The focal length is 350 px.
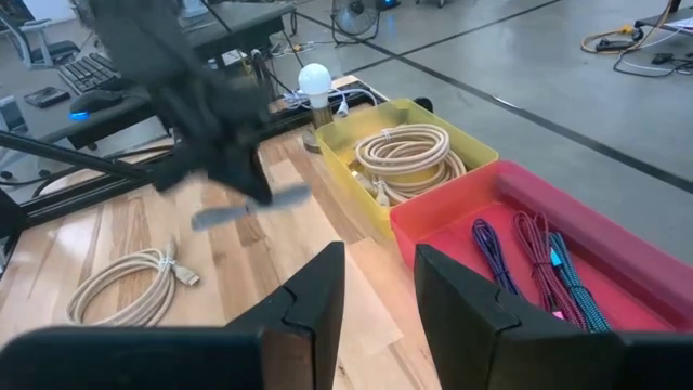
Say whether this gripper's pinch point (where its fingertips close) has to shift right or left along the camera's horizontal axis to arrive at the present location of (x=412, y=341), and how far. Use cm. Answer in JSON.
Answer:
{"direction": "right", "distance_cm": 5.5}

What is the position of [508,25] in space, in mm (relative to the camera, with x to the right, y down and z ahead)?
(1582, -1710, 3488)

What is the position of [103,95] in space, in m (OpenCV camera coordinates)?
(-0.617, -0.257, 0.884)

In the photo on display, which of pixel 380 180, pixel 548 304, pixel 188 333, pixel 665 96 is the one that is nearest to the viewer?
pixel 188 333

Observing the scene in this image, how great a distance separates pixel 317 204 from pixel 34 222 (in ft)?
1.764

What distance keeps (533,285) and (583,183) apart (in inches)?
63.06

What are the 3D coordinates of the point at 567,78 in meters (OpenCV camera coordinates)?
(1.560, -0.851, 2.504)

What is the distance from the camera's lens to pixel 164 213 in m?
0.611

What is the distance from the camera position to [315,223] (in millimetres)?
526

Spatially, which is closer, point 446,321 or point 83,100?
point 446,321

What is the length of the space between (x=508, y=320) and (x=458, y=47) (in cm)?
366.7

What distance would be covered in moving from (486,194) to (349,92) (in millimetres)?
431

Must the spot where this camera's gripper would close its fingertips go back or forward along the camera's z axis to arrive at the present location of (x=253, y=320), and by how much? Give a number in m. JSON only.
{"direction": "back", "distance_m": 0.048}

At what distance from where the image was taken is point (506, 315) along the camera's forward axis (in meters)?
0.064

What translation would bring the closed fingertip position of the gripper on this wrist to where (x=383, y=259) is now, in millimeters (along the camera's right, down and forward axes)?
(35, 60, 346)

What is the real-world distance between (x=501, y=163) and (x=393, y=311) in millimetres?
237

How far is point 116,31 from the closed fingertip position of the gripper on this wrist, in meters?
0.290

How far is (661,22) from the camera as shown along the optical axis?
265.5 cm

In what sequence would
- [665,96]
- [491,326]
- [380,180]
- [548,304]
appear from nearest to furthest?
[491,326] < [548,304] < [380,180] < [665,96]

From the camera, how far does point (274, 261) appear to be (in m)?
0.482

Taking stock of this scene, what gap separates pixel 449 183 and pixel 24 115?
3.678 ft

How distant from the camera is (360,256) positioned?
46.6 centimetres

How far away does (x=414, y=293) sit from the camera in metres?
0.410

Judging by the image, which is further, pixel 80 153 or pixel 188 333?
pixel 80 153

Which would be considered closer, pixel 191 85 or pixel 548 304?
pixel 191 85

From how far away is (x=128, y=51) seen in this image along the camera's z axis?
27.4 cm

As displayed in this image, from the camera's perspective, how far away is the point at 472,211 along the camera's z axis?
1.588 ft
